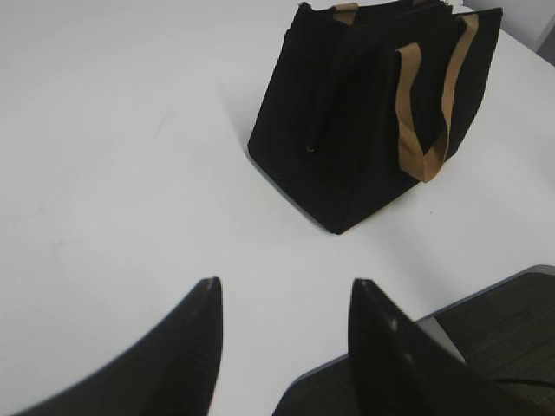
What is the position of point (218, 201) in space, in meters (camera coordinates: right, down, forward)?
(-0.061, 0.005, 0.421)

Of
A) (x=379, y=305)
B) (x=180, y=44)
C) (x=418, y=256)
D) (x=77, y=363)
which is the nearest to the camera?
(x=379, y=305)

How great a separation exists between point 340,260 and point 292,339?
92 millimetres

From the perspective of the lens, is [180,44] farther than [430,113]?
Yes

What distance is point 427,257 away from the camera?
41.8 cm

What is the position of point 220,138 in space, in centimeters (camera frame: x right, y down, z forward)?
(-6.7, -6.6, 48.3)

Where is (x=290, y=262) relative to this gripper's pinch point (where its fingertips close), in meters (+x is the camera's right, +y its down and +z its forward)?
(0.007, 0.028, 0.267)

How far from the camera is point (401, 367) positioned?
0.252 ft

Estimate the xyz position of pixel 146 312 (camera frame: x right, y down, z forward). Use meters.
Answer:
(-0.104, 0.091, 0.333)

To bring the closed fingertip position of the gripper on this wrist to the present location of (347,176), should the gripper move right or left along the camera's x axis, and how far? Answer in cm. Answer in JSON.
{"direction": "right", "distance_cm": 5.9}

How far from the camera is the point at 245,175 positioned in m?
0.45

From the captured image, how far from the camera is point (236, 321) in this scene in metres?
0.34

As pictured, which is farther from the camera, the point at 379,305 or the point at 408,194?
the point at 408,194

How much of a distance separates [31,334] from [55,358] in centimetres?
2.7

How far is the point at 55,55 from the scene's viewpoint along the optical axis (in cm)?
54.9

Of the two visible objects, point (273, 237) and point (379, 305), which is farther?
point (273, 237)

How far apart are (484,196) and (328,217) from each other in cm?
20.2

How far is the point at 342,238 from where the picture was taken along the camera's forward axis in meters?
0.42

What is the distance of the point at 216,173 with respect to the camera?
44.5 cm

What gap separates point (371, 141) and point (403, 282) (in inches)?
5.31

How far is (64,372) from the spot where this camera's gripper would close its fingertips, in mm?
247

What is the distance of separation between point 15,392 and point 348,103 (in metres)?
0.32

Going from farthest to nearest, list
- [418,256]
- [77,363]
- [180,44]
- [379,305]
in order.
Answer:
[180,44] > [418,256] > [77,363] > [379,305]

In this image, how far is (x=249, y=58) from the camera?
0.61 metres

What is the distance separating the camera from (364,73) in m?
0.34

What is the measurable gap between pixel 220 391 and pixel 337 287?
0.433 ft

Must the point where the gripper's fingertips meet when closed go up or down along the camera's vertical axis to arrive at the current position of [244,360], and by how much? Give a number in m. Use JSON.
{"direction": "down", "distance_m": 0.091}
